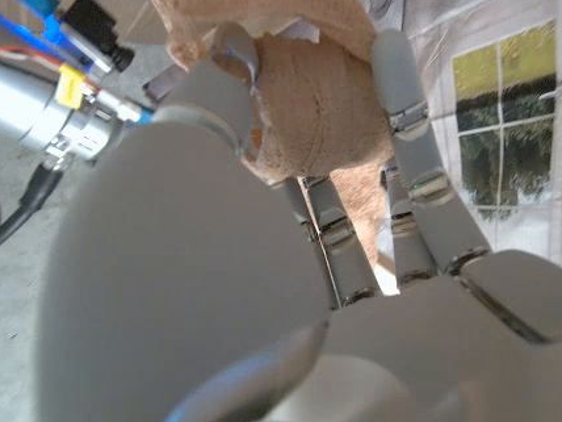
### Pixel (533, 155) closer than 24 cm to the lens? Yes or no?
No

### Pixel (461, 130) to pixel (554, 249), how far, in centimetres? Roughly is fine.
24 cm

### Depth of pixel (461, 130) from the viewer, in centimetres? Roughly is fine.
51 cm

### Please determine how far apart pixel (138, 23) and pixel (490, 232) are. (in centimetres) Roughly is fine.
82 cm

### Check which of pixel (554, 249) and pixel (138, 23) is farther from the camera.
Pixel (138, 23)

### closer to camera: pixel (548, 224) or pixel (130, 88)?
Pixel (548, 224)

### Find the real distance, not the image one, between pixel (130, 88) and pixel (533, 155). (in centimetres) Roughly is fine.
91 cm

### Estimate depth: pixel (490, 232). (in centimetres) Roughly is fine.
47 cm

